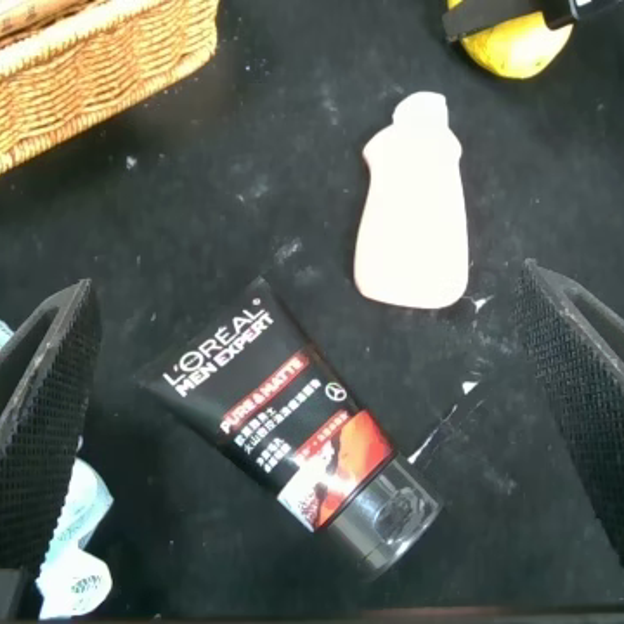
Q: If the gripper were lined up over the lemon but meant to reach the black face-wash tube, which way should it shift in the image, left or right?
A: left
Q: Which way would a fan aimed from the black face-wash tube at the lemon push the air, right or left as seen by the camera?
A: right
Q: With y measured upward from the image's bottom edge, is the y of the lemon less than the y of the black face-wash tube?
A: no
